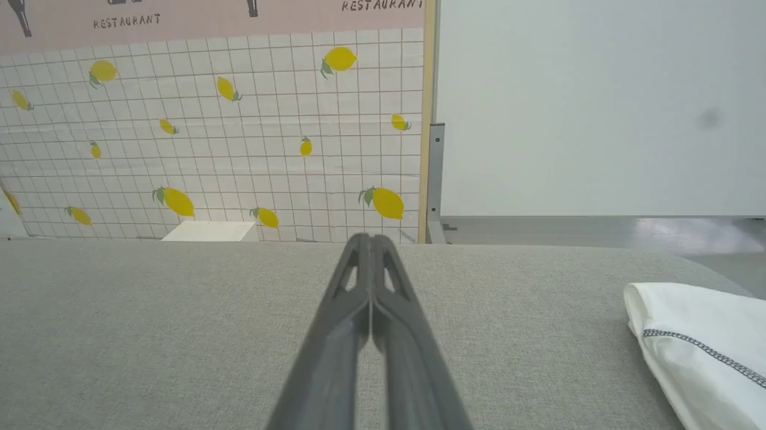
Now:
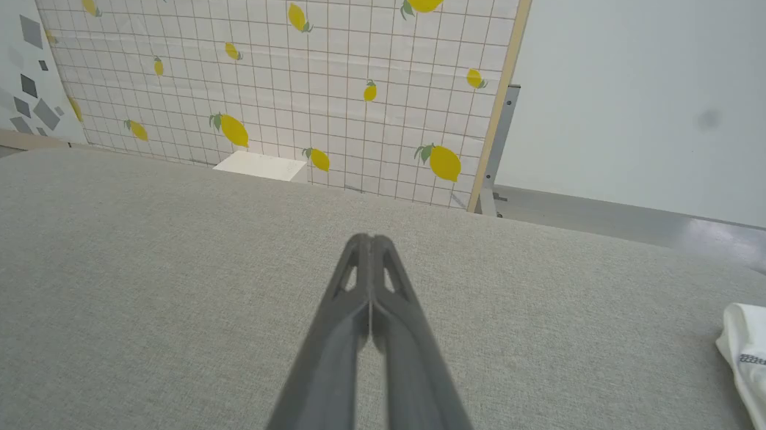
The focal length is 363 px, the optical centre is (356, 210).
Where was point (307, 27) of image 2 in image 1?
[237, 96]
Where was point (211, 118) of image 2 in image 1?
[154, 193]
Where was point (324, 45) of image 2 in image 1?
[256, 110]
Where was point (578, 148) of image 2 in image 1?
[508, 171]
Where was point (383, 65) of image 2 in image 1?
[313, 121]
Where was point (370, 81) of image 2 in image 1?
[304, 137]
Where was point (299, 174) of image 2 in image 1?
[249, 234]
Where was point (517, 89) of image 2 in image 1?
[442, 126]
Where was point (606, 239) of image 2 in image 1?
[525, 247]
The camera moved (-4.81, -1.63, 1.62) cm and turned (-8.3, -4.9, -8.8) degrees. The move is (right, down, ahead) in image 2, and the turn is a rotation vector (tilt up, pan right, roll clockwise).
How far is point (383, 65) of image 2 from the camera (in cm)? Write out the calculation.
Match in image 1: (313, 121)
Lens distortion: small
Without the rotation = (313, 121) rotated by (8.3, 4.9, 8.8) degrees = (362, 60)
Parallax in x = 362 − 383 = -21 px
Pixels from centre = 362 − 356 = 6 px
Depth = (focal length × move right − pixels from centre × move ahead) ÷ parallax = (363 × (-4.81) − 6 × 1.62) ÷ (-21) = (-1746.03 − 9.72) ÷ (-21) = -1755.75 ÷ (-21) = 83.6 cm
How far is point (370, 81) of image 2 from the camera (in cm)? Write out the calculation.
Match in image 1: (304, 137)
Lens distortion: small
Without the rotation = (304, 137) rotated by (8.3, 4.9, 8.8) degrees = (350, 76)
Parallax in x = 350 − 370 = -20 px
Pixels from centre = 350 − 356 = -6 px
Depth = (focal length × move right − pixels from centre × move ahead) ÷ parallax = (363 × (-4.81) − (-6) × 1.62) ÷ (-20) = (-1746.03 − (-9.72)) ÷ (-20) = -1736.31 ÷ (-20) = 86.8 cm
